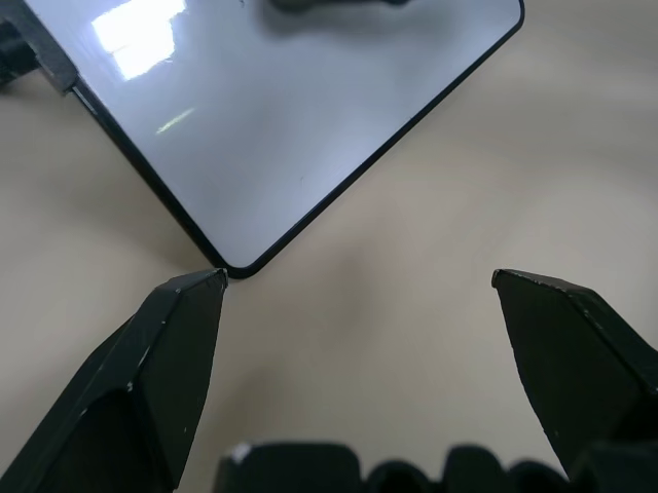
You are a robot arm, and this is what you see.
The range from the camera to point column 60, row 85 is 12 centimeters.
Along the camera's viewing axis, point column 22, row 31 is 11 centimeters out.
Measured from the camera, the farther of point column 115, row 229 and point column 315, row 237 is point column 315, row 237.
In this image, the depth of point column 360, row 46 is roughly 20 centimeters.
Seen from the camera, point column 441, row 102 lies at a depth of 25 centimeters.
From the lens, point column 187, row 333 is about 8 centimeters away.
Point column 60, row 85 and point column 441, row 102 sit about 21 centimeters from each other.
